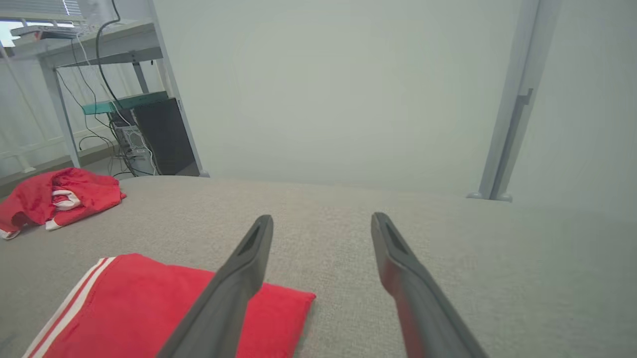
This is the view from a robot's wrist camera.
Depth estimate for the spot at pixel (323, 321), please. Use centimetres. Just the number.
21.1
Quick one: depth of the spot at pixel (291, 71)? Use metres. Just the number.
0.682
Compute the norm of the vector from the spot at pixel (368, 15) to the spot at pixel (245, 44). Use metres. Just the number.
0.345
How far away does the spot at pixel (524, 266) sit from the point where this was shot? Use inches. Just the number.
10.1
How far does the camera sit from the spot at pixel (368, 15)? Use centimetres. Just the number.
56.3
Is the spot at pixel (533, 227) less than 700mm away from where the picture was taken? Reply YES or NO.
YES.
